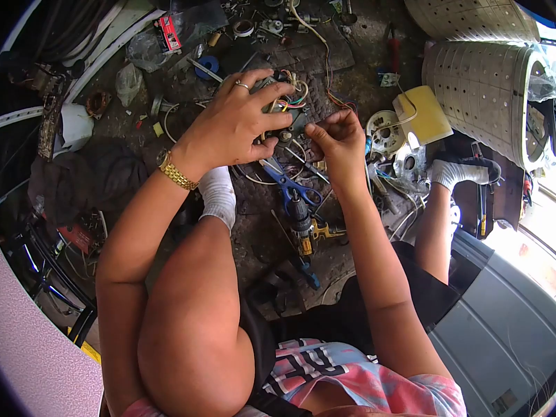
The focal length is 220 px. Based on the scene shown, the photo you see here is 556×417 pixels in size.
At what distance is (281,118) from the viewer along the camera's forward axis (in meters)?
0.24

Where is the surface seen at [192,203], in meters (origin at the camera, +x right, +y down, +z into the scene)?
(-0.208, -0.013, 0.497)

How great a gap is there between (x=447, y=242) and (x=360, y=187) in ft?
1.16

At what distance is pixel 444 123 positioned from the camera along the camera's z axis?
0.35 m

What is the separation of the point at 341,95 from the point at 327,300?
68.2cm

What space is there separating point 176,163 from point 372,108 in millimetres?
490

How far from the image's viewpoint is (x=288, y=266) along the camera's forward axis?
611 mm

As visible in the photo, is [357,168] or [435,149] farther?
[435,149]

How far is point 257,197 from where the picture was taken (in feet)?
1.77

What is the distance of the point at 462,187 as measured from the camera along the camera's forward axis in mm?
569

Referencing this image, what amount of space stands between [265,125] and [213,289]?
0.19 metres

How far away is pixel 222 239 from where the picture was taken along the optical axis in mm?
346

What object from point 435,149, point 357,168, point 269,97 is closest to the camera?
point 269,97

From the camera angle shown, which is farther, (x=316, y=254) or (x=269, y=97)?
(x=316, y=254)

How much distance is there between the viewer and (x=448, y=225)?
41.9 centimetres

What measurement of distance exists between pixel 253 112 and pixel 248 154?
0.05 meters

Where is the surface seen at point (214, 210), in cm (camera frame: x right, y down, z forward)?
(-12.4, 0.5, 40.7)

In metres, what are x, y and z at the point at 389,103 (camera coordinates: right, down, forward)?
(0.294, -0.281, 0.467)

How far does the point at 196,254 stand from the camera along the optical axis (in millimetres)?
256

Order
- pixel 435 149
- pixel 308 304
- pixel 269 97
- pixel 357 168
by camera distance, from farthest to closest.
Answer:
pixel 308 304
pixel 435 149
pixel 357 168
pixel 269 97

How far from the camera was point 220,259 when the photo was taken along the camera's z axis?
11.06 inches

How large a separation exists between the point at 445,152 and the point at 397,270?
0.54 meters

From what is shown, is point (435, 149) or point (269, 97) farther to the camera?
point (435, 149)
